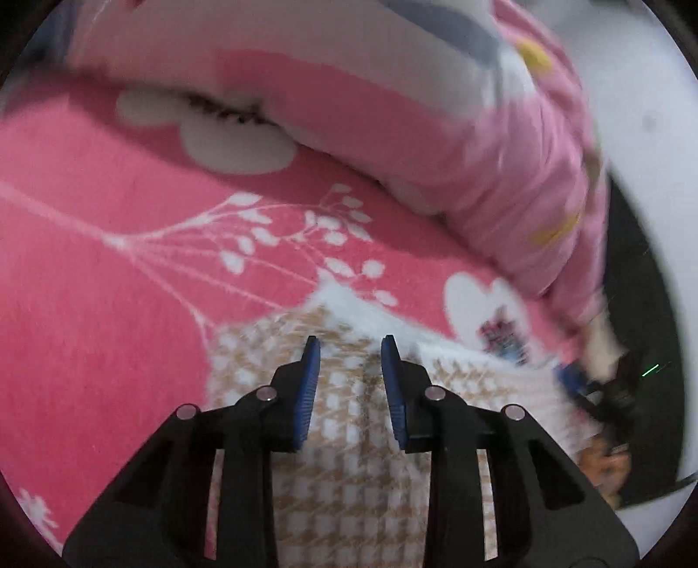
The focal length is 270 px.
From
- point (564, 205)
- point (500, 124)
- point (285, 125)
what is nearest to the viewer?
point (500, 124)

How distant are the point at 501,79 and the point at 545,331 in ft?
1.449

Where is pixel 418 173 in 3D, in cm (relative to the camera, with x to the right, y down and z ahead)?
(5.2, -8.2, 19.4)

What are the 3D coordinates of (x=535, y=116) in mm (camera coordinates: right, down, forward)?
(164, -146, 165)

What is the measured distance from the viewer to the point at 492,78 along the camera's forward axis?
12.4 centimetres

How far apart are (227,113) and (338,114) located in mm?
117

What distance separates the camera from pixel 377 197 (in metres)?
0.253

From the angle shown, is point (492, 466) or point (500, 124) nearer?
point (492, 466)

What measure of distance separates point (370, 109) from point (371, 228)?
0.343 feet

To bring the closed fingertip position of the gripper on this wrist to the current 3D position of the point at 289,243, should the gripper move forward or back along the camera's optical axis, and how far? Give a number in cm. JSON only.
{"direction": "forward", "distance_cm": 4.8}

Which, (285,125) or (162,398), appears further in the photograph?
(285,125)

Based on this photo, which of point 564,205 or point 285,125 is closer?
point 285,125

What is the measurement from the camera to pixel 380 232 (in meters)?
0.235

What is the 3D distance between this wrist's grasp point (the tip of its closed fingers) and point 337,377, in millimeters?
19

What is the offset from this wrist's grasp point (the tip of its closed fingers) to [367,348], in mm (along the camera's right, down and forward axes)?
(9, 5, 21)

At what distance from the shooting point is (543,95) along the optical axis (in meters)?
0.216

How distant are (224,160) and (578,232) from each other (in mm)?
442

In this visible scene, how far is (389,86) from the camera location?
13.0 centimetres

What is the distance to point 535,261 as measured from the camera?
30.1 centimetres

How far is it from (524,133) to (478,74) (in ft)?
0.265

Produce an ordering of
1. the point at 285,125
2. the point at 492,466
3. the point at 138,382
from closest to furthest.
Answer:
1. the point at 492,466
2. the point at 138,382
3. the point at 285,125

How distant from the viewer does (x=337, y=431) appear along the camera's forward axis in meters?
0.118

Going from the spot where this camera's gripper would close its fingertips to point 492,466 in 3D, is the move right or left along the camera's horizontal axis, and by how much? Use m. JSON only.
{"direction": "right", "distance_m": 0.044}

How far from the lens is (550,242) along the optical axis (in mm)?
271

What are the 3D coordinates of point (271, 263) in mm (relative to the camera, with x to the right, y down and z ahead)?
(-50, -10, 164)

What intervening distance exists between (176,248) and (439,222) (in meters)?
0.264

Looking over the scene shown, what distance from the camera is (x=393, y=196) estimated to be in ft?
0.819
